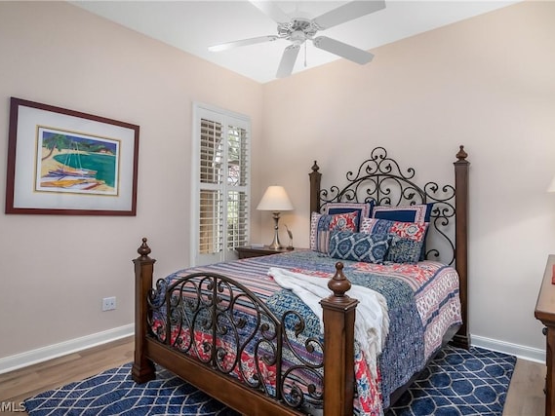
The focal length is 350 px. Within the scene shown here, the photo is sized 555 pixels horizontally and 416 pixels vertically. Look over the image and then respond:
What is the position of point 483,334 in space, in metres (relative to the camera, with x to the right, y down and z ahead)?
(1.73, 1.07, 3.00)

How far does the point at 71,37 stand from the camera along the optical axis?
2854 mm

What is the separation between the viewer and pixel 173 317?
2180 millimetres

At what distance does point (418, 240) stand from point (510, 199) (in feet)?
2.63

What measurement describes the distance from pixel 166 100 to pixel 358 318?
9.76 ft

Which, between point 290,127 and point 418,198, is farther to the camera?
point 290,127

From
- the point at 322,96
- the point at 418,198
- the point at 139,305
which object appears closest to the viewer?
the point at 139,305

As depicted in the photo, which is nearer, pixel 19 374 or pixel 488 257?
pixel 19 374

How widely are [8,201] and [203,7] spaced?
214cm

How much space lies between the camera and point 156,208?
3.49 m

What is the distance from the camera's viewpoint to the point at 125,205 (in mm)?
3219

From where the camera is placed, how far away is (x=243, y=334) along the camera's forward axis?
1797 mm

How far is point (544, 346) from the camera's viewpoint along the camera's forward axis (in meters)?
2.72

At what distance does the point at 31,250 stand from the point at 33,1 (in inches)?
75.5

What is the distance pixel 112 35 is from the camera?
313cm

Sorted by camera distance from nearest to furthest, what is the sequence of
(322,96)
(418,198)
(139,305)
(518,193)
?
(139,305), (518,193), (418,198), (322,96)

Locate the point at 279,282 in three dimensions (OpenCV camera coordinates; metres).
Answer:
(0.01, 0.41, 1.93)

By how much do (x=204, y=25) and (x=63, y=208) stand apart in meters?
2.02

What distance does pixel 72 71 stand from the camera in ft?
9.38

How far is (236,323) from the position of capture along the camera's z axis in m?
1.82

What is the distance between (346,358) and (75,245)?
8.17 feet

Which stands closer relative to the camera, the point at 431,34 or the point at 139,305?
the point at 139,305

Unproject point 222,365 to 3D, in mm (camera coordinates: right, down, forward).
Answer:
(-293, 844, 1866)
